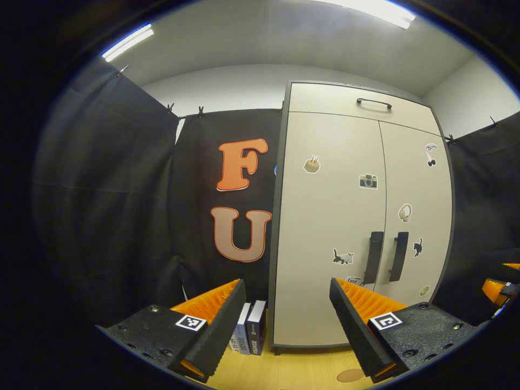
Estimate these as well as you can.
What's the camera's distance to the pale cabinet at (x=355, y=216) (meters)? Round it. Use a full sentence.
The camera's distance to the pale cabinet at (x=355, y=216) comes out to 0.34 metres.
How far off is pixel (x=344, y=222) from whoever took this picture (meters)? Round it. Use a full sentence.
From the viewpoint of this photo, pixel (x=344, y=222) is 0.35 metres away.
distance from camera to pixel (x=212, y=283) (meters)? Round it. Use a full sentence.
As far as I can tell, pixel (x=212, y=283) is 0.89 metres from the camera.
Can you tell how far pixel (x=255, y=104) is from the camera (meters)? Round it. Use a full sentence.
The scene depth at pixel (x=255, y=104) is 1.22 metres.
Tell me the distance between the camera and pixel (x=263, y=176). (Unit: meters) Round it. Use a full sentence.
Along the camera's viewing axis, pixel (x=263, y=176) is 0.92 metres out.
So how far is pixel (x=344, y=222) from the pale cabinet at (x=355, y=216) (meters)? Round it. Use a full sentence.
The distance separating pixel (x=344, y=222) and the pale cabinet at (x=355, y=216) is roughly 0.03 metres.
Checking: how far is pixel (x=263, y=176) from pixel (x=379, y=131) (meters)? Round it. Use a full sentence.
Going straight from pixel (x=263, y=176) to pixel (x=379, y=131) covers 0.64 metres.
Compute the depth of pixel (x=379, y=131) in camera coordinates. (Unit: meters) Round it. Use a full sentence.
The camera sees pixel (x=379, y=131) at a depth of 0.36 metres.
